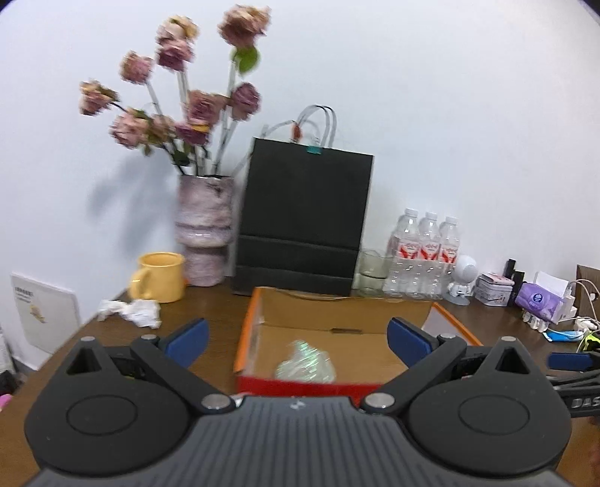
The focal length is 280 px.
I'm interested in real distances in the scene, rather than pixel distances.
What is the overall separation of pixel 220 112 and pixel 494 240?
0.831 metres

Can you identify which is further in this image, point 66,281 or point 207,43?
point 66,281

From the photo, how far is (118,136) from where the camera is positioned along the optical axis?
375 mm

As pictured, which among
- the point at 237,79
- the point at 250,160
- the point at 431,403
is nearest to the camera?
the point at 431,403

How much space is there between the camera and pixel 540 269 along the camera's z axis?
0.764 meters

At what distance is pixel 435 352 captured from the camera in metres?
0.081

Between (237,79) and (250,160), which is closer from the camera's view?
(250,160)

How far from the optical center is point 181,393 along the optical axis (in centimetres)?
6.1

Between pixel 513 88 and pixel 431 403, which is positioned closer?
pixel 431 403

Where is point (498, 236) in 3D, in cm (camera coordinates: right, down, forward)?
(62.6, -4.4, 72.2)

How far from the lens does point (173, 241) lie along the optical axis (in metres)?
0.679

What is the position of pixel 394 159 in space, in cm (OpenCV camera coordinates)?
(23.9, -23.1, 65.6)

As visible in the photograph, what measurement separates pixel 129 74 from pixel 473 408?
61.1 centimetres

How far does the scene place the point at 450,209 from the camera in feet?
2.279

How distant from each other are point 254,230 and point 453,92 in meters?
0.661

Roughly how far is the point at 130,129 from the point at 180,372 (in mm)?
467

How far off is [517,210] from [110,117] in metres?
1.257

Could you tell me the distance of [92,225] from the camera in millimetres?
651

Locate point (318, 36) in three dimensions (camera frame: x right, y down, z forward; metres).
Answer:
(0.048, -0.546, 0.560)

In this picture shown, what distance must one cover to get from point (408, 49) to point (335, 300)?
2.228 feet

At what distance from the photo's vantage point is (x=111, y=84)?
1.809 feet

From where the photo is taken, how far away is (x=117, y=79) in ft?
1.805

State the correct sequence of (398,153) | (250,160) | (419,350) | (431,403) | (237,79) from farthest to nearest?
(398,153) → (237,79) → (250,160) → (419,350) → (431,403)
